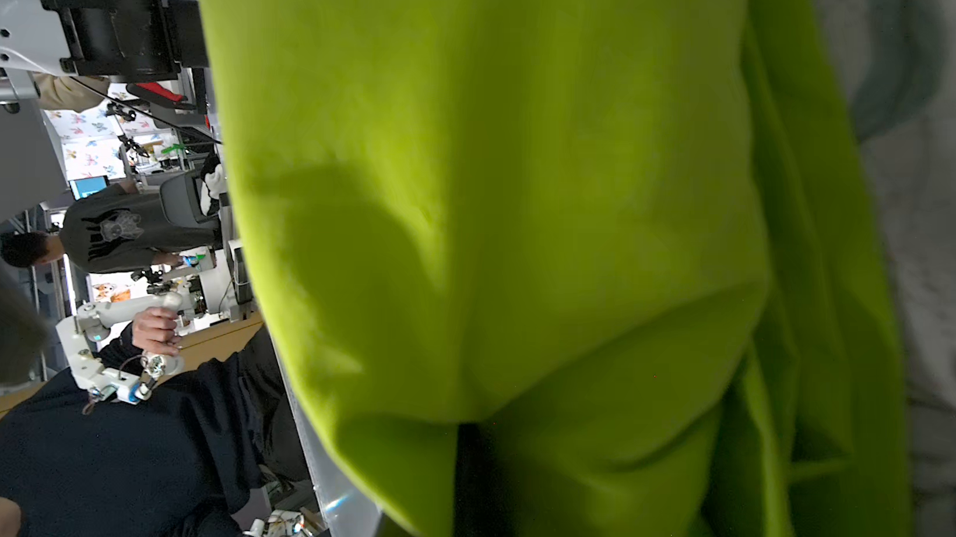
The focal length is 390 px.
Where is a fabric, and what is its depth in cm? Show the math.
Position in the image: (556, 222)
Endpoints: (240, 228), (874, 228)
Span in the image = 874 − 240 = 634 px
True span ≈ 10.0 cm
Distance from the camera = focal length × true span ÷ span in the image = 390 × 10.0 ÷ 634 = 6.2 cm
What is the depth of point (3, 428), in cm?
82.0
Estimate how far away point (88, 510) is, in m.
0.794
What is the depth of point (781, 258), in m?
0.070
